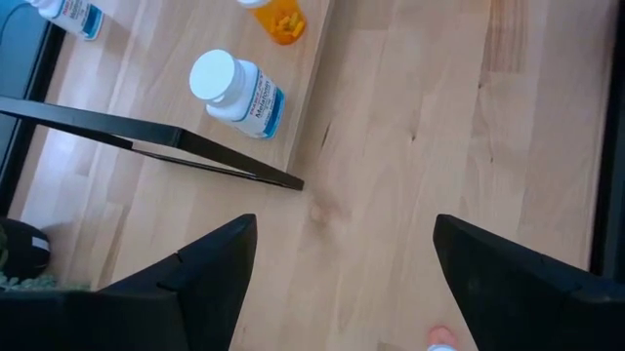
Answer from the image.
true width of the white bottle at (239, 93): 5.1 cm
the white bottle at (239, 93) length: 8.6 cm
